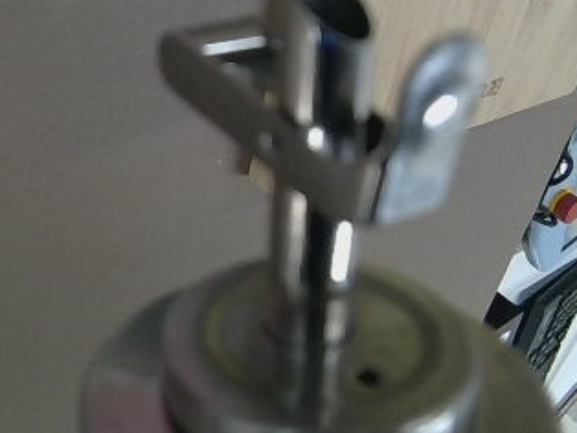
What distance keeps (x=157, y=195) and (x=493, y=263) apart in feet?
1.162

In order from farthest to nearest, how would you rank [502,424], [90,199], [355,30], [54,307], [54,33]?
[54,307] → [90,199] → [54,33] → [502,424] → [355,30]

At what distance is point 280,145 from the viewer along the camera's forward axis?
13.8cm

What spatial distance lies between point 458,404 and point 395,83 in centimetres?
26.9

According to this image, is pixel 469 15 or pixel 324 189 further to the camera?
pixel 469 15

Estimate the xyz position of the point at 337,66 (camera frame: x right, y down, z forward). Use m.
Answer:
(0.007, -0.022, 0.128)

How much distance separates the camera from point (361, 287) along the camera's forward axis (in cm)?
16.3

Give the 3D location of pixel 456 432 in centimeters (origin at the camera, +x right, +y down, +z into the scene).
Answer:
(2.6, 3.4, 13.9)

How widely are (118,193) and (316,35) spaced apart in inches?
8.73

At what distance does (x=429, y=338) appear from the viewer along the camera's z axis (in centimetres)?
15.3

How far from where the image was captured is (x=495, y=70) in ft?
1.459

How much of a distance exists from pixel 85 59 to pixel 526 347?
878mm

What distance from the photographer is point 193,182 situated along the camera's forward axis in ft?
1.189

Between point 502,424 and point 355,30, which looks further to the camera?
point 502,424

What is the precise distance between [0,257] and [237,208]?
0.119 metres

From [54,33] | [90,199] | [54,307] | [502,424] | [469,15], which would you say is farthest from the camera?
[469,15]

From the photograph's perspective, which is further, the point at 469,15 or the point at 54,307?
the point at 469,15

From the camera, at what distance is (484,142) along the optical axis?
521 millimetres

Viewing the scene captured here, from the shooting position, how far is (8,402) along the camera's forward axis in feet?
1.196

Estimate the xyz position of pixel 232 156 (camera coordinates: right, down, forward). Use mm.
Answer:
(-25, -26, 371)

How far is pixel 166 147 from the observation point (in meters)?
0.339

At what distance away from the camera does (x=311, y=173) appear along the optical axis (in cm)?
13.5

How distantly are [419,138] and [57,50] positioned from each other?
181 millimetres
